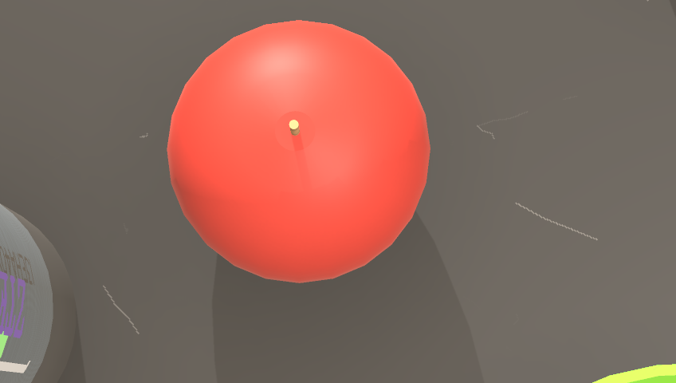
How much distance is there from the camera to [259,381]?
0.501 meters

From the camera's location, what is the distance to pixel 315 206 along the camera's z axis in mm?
441

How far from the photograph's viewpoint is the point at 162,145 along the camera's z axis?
1.675ft

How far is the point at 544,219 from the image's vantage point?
19.95 inches

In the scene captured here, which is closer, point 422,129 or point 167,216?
point 422,129

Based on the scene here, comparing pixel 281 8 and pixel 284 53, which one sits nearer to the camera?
pixel 284 53

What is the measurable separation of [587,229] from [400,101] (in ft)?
0.289

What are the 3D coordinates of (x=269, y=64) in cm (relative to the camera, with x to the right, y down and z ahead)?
(-1.9, -3.5, 44.7)

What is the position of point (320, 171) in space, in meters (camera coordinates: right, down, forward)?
(-0.005, -0.005, 0.440)

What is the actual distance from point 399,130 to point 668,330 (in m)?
0.116

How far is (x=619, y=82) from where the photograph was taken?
512mm

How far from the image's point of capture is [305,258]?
45.2cm

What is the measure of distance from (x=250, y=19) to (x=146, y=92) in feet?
0.133

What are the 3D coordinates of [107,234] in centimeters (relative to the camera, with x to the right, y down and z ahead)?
(-7.2, 1.4, 50.7)

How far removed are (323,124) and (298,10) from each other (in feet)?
0.282

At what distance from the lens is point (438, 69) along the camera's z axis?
51.3 cm

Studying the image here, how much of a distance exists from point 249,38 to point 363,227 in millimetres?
63

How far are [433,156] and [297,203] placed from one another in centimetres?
8.1

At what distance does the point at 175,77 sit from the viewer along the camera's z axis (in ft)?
1.685

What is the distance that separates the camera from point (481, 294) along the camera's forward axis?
0.504 m

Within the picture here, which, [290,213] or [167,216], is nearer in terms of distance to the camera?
[290,213]
